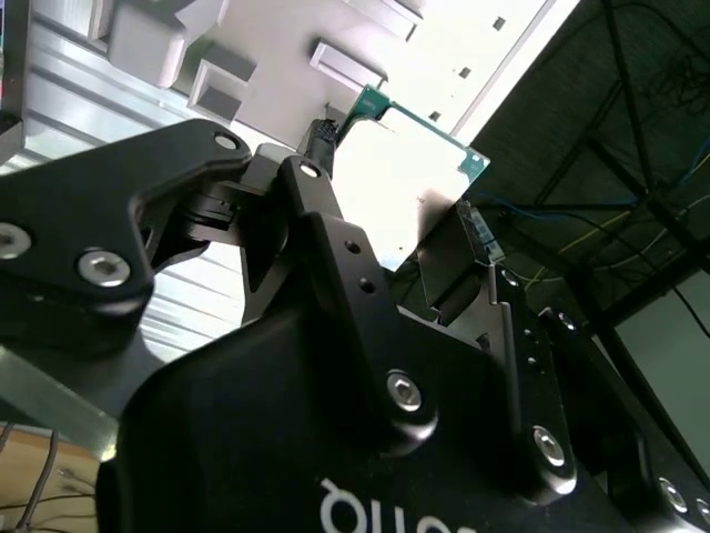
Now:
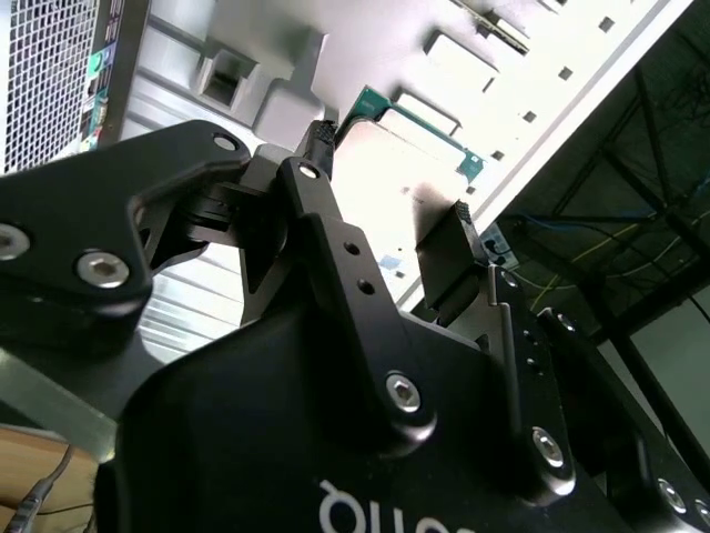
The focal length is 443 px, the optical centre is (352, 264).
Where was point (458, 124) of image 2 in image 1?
[384, 79]
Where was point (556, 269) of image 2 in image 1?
[542, 260]
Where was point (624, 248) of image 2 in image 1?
[611, 239]
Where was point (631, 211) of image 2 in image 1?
[615, 199]
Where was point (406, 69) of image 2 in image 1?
[323, 16]
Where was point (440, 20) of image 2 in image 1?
out of view
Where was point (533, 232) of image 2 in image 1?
[517, 223]
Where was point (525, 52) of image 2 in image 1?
out of view
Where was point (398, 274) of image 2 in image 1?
hidden
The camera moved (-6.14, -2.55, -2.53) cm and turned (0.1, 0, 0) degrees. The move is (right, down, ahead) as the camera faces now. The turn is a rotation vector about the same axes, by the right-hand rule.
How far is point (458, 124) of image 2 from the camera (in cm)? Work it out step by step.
Same point in image 1: (384, 79)
Lens distortion: small
Without the rotation = (384, 79) rotated by (-0.1, 0, 0) degrees = (384, 80)
Parallax in x = 384 - 458 = -74 px
Pixels from centre = 384 - 352 = 32 px
Depth = (focal length × move right - pixels from centre × move ahead) / parallax = (443 × (-6.14) - 32 × (-2.53)) / (-74) = (-2720.02 - (-80.96)) / (-74) = -2639.06 / (-74) = 35.7 cm
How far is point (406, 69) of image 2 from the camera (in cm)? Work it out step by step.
Same point in image 1: (323, 16)
Lens distortion: small
Without the rotation = (323, 16) rotated by (-0.1, 0, 0) degrees = (323, 17)
Parallax in x = 323 - 406 = -83 px
Pixels from centre = 323 - 352 = -29 px
Depth = (focal length × move right - pixels from centre × move ahead) / parallax = (443 × (-6.14) - (-29) × (-2.53)) / (-83) = (-2720.02 - 73.37) / (-83) = -2793.39 / (-83) = 33.7 cm
